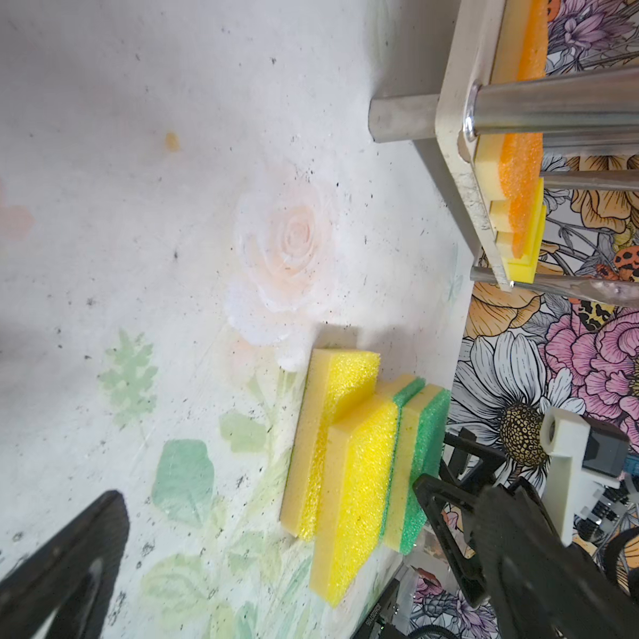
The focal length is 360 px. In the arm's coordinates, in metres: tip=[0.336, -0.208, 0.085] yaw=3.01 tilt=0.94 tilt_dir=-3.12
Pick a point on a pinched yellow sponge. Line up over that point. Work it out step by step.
Pinched yellow sponge: pixel (425, 414)
Where the gripper would land: (143, 404)
Offset right in the image ≈ 0.183 m
Offset up in the image ≈ -0.084 m
Image right, in the arm's axes = (cos(yaw), sin(yaw)) = (cos(3.01), sin(3.01)) = (-0.991, 0.131)
Image up, in the arm's axes = (-sin(yaw), cos(yaw)) = (-0.131, -0.991)
Move = offset right × image right + offset up × image up = 0.183 × (-0.991, 0.131) + (-0.084) × (-0.131, -0.991) = (-0.170, 0.107) m
Goal = tip + move = (0.336, -0.208) + (-0.170, 0.107) = (0.166, -0.101) m
Length of the move = √((-0.170)² + 0.107²) = 0.201 m
Lined up already (within 0.02 m)? 0.201 ≥ 0.02, so no
